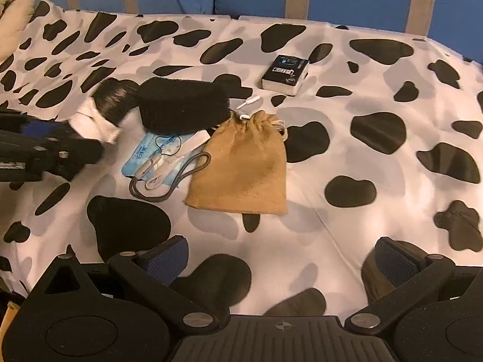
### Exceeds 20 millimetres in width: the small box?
Yep.

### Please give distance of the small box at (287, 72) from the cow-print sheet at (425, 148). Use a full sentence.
Measured in 3D, the distance from the small box at (287, 72) to the cow-print sheet at (425, 148) is 211 millimetres.

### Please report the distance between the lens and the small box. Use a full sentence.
The estimated depth of the small box from the camera is 386 millimetres.

